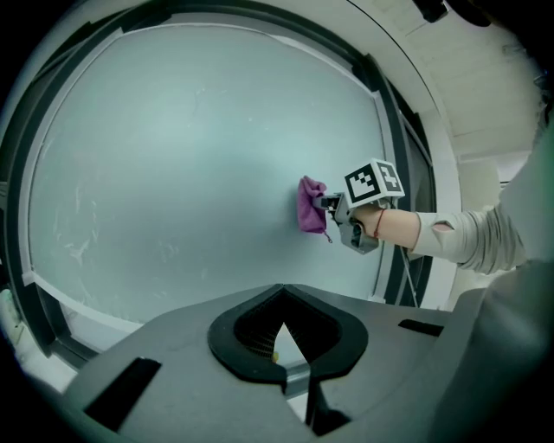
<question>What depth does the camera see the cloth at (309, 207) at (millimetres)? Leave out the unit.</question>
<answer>319</answer>
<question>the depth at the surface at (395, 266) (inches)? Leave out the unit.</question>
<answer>17.4</answer>
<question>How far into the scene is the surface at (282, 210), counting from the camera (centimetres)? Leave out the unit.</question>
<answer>32.3</answer>
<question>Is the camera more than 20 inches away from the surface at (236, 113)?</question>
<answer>no</answer>
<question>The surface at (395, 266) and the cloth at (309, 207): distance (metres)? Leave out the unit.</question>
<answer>0.507</answer>
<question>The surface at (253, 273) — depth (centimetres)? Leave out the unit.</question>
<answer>29.8</answer>
